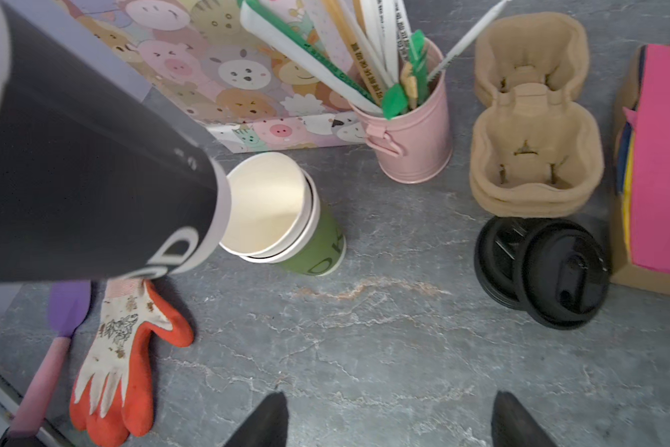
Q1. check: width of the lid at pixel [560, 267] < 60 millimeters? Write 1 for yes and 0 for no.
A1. 0

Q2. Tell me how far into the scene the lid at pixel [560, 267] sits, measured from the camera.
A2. Close to 282 millimeters.

